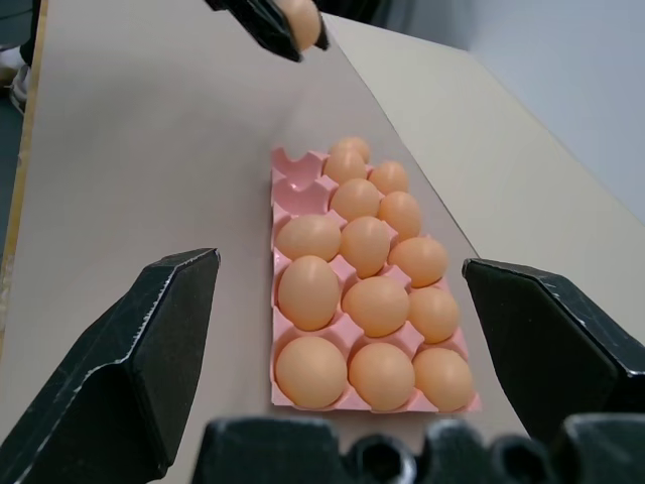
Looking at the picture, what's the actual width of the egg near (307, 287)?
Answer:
Approximately 4.1 cm
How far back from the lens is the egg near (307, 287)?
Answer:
Approximately 24.8 cm
